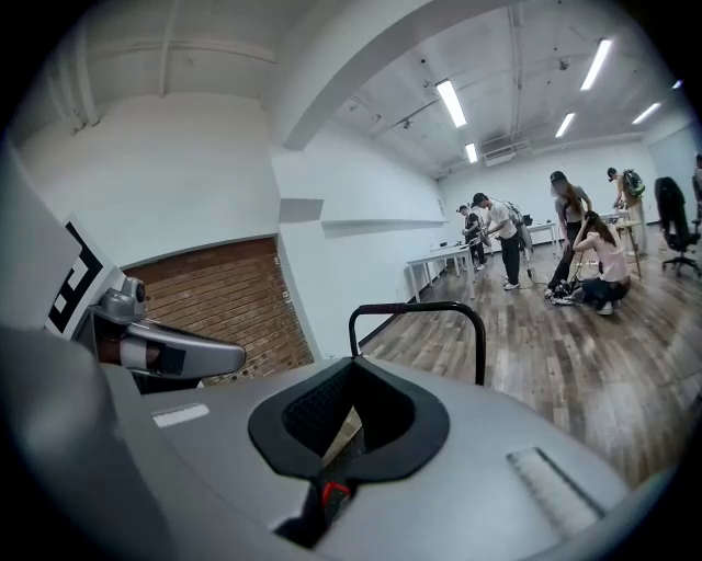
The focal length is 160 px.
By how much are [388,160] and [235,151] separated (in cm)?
277.7

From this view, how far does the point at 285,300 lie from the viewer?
1.34 meters

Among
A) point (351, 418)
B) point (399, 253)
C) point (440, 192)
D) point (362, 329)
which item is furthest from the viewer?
point (440, 192)

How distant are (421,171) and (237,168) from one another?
15.419 feet

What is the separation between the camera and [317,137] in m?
1.69

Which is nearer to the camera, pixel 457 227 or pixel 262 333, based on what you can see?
pixel 262 333

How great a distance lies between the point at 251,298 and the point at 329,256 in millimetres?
739

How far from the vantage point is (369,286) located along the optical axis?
205.8cm

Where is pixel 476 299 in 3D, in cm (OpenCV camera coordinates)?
(175.1, 32.1, 201.5)

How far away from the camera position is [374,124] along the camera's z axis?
2.11 metres

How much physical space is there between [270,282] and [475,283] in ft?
10.47

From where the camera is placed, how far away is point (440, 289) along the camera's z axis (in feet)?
9.58

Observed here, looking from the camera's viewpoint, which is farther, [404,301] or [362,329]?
[404,301]

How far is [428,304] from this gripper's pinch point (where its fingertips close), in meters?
0.44

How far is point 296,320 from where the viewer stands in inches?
54.39

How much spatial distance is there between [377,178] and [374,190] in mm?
327

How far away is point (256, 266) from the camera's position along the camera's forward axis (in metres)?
1.20

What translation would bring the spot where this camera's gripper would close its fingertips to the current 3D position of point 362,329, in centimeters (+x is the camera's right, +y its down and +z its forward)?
(11.4, 56.3, 178.1)

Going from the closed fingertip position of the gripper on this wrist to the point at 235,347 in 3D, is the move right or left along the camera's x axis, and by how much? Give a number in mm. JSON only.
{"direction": "left", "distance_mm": 88}

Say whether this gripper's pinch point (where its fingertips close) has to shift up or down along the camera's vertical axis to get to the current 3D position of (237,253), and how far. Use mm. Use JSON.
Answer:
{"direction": "up", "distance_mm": 235}

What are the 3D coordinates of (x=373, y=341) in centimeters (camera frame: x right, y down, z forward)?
(24.2, 77.6, 190.2)

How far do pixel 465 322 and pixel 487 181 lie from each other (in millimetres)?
4716

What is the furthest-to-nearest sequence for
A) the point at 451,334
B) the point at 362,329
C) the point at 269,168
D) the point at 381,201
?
the point at 381,201 → the point at 362,329 → the point at 451,334 → the point at 269,168

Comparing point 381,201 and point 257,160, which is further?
point 381,201

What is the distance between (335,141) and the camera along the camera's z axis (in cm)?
188.9

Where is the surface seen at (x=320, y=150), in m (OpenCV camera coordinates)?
(-0.399, -1.554, 1.708)

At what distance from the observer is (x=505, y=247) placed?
1876 mm
